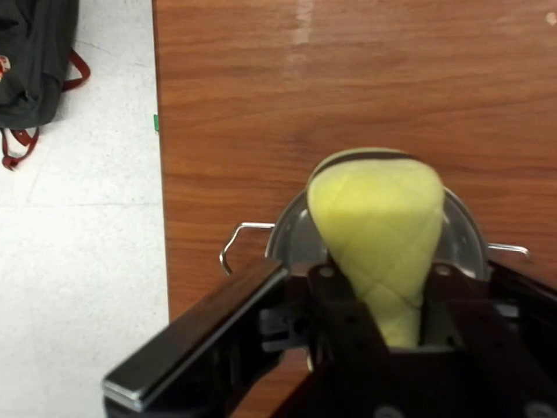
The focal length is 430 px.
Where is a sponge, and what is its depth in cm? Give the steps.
Location: (374, 190)
Opposite edges: (322, 239), (434, 253)
Size in pixels = √((434 − 322)² + (253 − 239)²) = 113 px
Physical size ≈ 3.6 cm
Distance = focal length × physical size / size in pixels = 430 × 3.6 / 113 = 13.7 cm
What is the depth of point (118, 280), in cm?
109.9
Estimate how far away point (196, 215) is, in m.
0.237
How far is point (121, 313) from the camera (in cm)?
112.0
